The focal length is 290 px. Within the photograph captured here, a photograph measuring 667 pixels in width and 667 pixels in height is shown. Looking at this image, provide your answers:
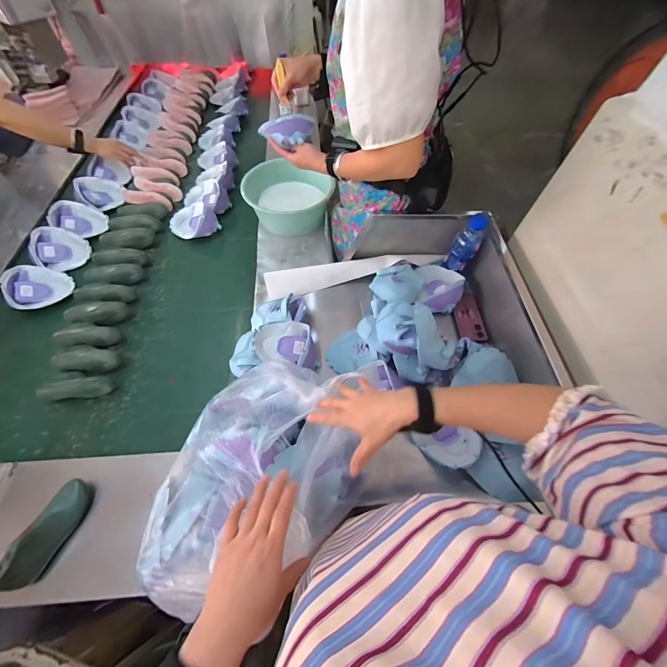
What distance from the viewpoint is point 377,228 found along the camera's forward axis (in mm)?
905

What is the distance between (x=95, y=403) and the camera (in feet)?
2.369

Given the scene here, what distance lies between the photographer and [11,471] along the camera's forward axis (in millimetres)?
633

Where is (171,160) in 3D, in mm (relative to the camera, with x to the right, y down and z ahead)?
(-663, -706, 1186)

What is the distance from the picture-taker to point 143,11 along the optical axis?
145.9 cm

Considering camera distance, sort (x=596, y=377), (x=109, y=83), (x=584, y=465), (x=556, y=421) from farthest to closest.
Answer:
(x=109, y=83), (x=596, y=377), (x=556, y=421), (x=584, y=465)

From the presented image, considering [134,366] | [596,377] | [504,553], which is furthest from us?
[134,366]

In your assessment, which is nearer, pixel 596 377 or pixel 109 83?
pixel 596 377

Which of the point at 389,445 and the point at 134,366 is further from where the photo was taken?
the point at 134,366

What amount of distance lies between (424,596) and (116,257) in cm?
115.5

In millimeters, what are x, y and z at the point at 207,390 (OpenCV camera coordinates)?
(-336, 153, 775)

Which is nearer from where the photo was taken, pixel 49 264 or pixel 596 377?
pixel 596 377

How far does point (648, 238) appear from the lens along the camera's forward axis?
45.5 centimetres

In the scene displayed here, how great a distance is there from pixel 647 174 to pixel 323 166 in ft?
1.993

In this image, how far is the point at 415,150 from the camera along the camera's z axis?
58.5 cm

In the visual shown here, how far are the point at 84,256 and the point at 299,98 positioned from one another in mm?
1270

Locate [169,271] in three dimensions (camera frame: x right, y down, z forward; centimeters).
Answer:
(-54.5, -20.8, 96.5)

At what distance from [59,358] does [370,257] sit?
88.8cm

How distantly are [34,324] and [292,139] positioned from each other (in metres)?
0.960

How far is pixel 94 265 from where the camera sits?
3.076 feet

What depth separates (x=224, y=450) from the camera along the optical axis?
0.456 meters

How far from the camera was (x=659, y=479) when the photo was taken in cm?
22.9

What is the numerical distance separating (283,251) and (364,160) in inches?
16.90
